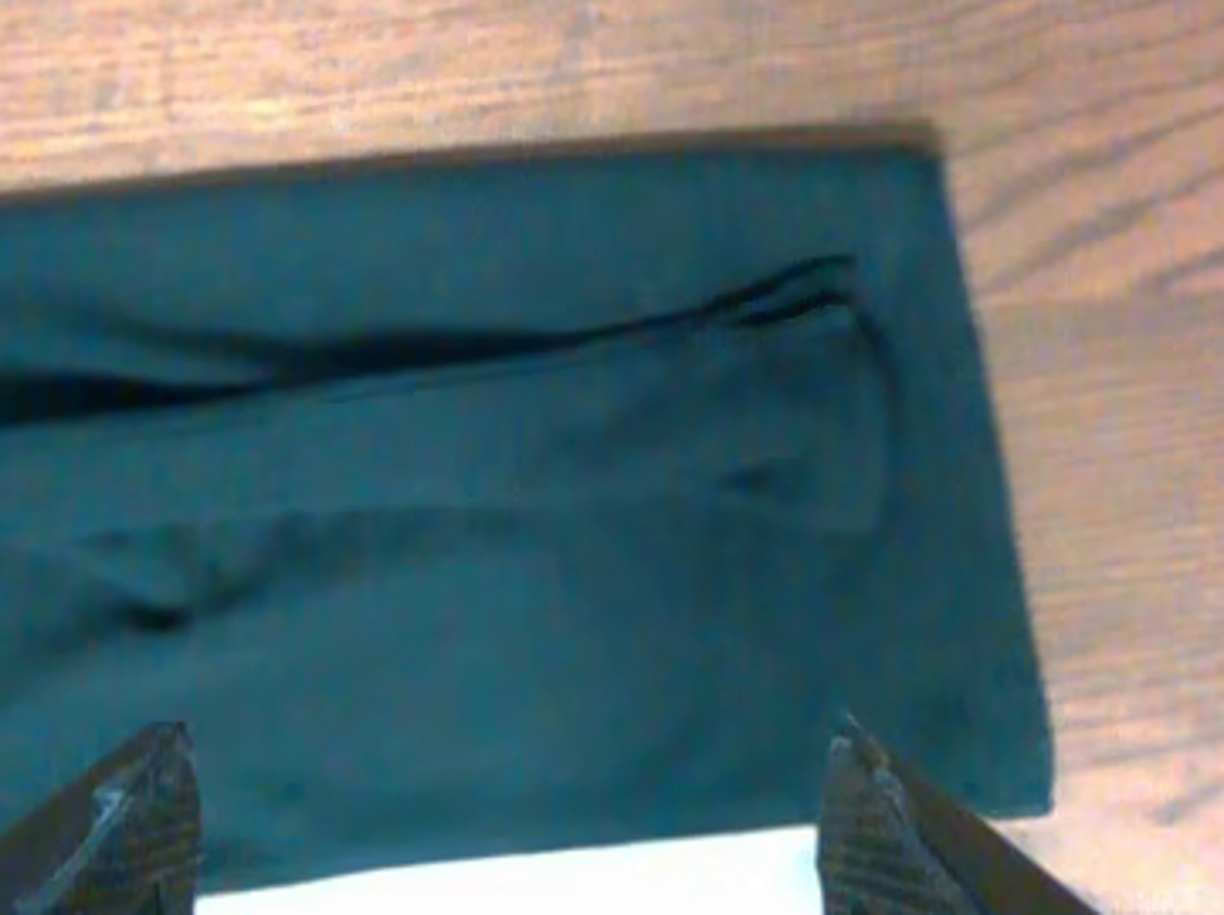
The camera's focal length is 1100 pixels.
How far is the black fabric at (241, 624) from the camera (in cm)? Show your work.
Actual size ≈ 25.5 cm
Edges: (226, 184), (250, 885)
Size in pixels = √((250 - 226)² + (885 - 184)²) = 701 px
Distance = focal length × actual size / size in pixels = 1100 × 25.5 / 701 = 40.0 cm
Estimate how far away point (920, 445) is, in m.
0.361
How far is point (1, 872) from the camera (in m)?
0.067
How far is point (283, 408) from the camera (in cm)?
37.3
